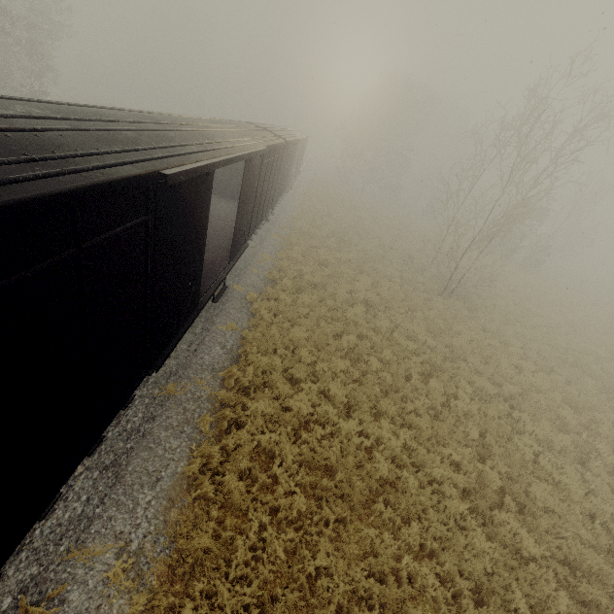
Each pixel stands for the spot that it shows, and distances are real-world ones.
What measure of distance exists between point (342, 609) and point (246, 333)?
6.75m

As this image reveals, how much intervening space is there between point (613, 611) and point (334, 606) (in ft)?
17.7

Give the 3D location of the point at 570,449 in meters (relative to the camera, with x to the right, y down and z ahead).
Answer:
(8.12, 4.39, 9.57)

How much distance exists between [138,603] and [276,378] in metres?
4.95

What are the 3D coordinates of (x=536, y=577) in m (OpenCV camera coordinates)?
(4.39, 5.18, 5.93)

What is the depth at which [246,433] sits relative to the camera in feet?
23.0

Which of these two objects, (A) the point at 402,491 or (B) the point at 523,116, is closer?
(A) the point at 402,491

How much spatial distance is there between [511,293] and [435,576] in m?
20.0

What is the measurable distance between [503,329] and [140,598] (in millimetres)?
17233

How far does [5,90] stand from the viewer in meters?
22.5

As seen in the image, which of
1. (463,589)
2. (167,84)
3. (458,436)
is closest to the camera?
(463,589)

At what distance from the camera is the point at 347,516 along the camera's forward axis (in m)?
6.17

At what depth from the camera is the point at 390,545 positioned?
6056 millimetres

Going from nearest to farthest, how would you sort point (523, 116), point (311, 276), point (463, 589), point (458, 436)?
point (463, 589), point (458, 436), point (311, 276), point (523, 116)

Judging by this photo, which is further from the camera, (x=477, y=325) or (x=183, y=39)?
(x=183, y=39)

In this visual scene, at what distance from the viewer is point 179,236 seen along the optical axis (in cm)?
543

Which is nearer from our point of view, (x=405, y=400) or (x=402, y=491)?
(x=402, y=491)

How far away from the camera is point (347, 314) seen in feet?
41.9

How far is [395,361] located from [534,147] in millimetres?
12578

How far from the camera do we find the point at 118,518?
490 centimetres
